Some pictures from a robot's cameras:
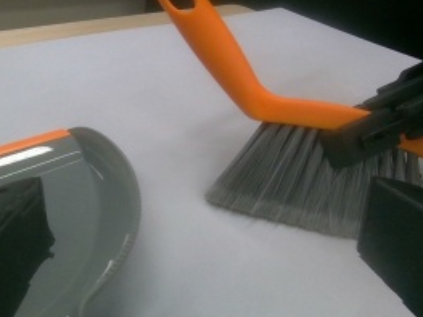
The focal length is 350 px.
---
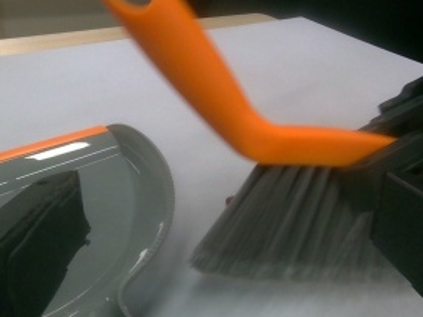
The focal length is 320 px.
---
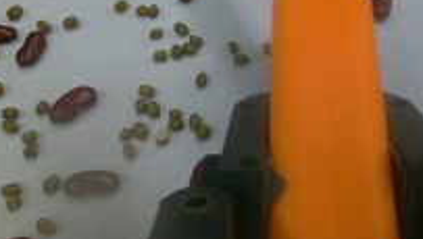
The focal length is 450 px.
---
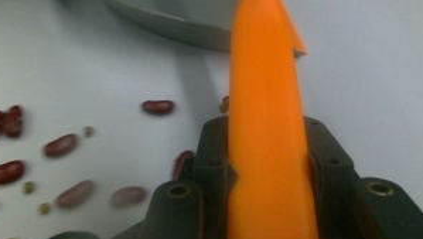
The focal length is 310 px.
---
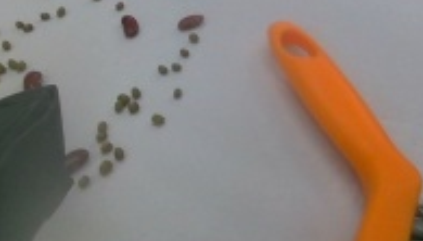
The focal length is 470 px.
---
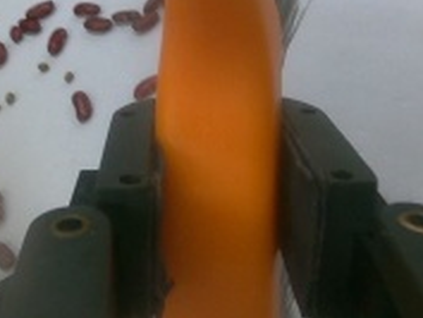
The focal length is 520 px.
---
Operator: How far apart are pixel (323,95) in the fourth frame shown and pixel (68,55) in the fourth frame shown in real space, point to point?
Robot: Around 5.9 inches, point to point.
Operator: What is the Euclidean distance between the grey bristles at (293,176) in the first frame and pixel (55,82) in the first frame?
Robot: They're about 8.8 inches apart.
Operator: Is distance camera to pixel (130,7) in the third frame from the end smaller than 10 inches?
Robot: Yes
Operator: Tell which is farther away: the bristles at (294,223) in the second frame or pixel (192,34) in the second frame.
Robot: I think the bristles at (294,223) in the second frame.
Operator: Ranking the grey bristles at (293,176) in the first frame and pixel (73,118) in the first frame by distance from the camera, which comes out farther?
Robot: Pixel (73,118) in the first frame, by depth.
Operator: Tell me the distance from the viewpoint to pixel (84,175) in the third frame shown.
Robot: Maybe 5.8 inches.
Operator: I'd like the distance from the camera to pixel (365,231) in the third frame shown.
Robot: 2.8 inches.
